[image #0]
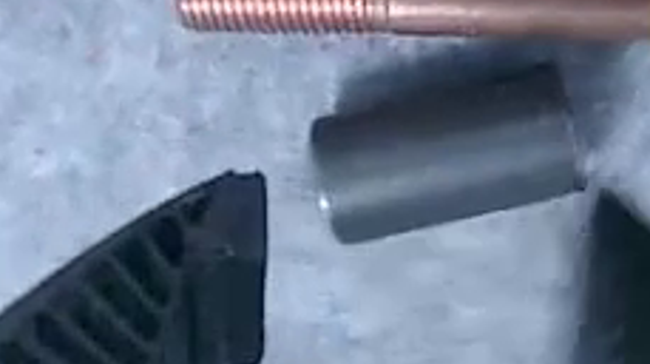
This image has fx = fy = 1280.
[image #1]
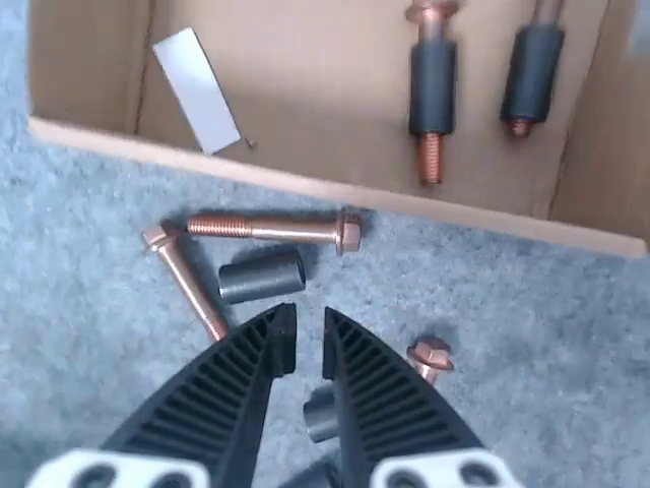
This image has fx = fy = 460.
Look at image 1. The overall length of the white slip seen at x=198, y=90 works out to 5.1 centimetres.
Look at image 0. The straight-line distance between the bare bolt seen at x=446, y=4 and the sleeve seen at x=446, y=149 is 1.9 centimetres.
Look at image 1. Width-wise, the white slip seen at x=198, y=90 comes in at 1.9 centimetres.
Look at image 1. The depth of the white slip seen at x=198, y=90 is 19.4 centimetres.
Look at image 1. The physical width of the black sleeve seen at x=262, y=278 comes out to 1.7 centimetres.
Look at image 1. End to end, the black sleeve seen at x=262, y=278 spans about 3.6 centimetres.
